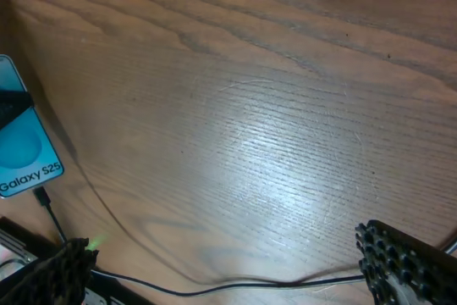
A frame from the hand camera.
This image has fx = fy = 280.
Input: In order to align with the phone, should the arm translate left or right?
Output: left
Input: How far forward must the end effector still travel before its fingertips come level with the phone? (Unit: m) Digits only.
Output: 0.203
